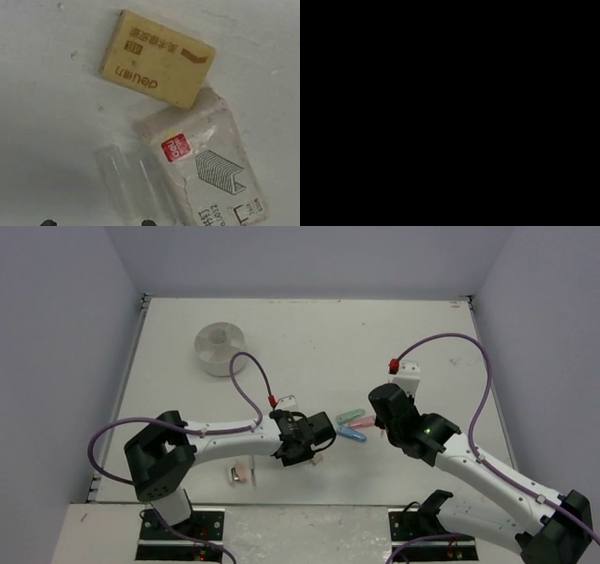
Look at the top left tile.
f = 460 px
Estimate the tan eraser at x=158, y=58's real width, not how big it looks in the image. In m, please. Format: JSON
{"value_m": 0.021}
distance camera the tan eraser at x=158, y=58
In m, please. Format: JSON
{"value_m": 0.144}
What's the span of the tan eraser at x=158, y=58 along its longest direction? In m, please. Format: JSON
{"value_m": 0.033}
